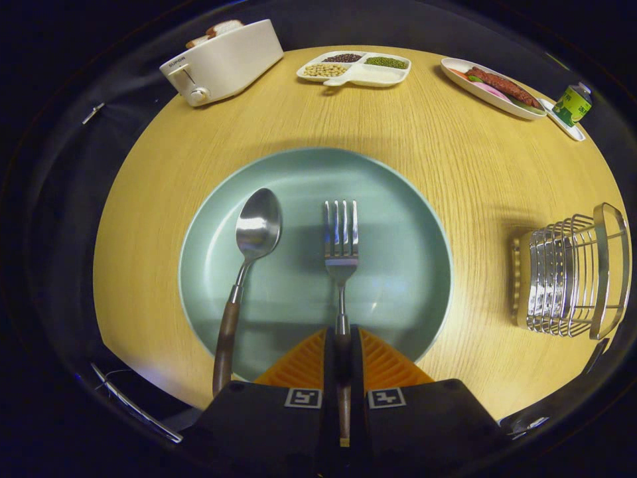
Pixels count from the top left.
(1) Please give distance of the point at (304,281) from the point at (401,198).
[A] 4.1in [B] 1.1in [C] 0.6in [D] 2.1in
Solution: A
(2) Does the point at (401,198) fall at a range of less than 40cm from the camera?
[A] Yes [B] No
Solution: A
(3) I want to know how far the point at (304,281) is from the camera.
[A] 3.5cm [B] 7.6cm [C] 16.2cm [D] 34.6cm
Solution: C
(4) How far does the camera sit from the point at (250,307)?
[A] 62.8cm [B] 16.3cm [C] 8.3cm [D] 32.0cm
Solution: B
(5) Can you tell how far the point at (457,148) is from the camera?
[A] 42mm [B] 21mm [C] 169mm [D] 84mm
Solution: C
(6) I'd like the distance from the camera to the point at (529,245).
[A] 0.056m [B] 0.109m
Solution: B
